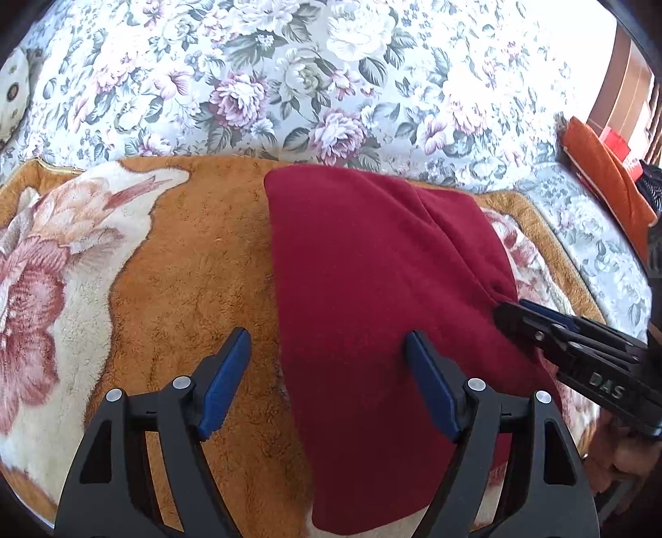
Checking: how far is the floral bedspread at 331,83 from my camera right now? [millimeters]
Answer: 288 mm
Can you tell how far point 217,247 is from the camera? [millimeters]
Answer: 204 mm
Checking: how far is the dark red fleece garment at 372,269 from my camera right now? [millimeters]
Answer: 140 mm
